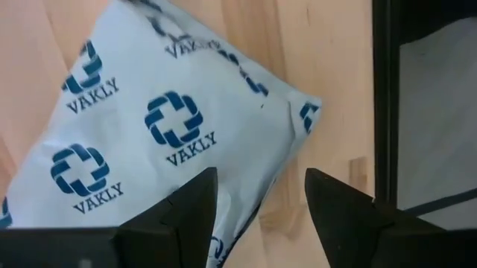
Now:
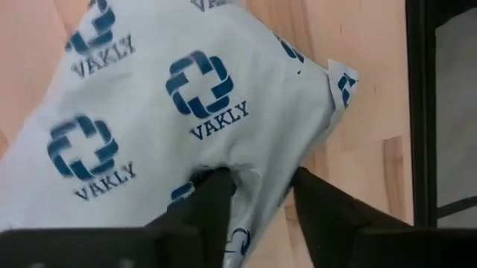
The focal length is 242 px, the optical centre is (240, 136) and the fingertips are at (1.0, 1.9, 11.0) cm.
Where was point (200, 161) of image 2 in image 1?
[177, 183]
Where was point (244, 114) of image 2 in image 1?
[213, 142]
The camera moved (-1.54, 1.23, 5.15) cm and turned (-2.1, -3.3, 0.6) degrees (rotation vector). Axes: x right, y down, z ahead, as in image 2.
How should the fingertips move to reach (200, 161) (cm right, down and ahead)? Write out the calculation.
Same point in image 1: (177, 183)
Lens distortion: small, but the shift is too small to rely on once the turn is undone
Depth by eye ≈ 9.0 cm
Right of the camera = (x - centre x) × depth / focal length = (200 - 240) × 9.0 / 242 = -1.5 cm
Down from the camera = (y - centre y) × depth / focal length = (161 - 136) × 9.0 / 242 = 0.9 cm
Offset = (right, down, depth) - fingertips = (-1.5, 0.9, 9.0) - (1.0, 1.9, 11.0) = (-2.5, -1.0, -2.0) cm
Between the fingers? maybe
